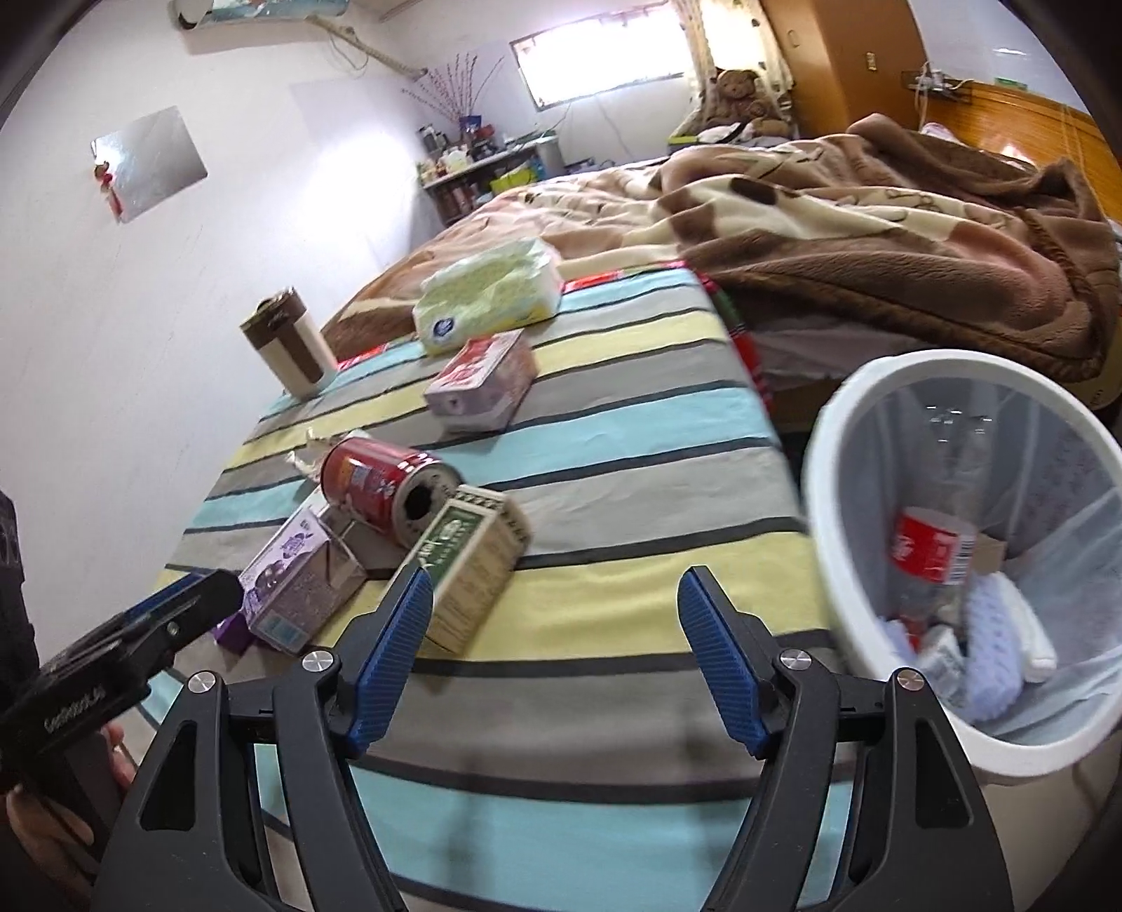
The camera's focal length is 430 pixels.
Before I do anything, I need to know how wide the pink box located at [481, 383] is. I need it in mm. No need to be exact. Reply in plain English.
Close to 86mm.

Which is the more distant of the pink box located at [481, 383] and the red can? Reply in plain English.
The pink box, it's more distant.

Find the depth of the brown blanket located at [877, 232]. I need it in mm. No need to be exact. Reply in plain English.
Roughly 421mm.

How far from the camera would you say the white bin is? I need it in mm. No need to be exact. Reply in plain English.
I'd say 174mm.

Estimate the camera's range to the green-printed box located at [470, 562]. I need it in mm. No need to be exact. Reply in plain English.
It's 173mm away.

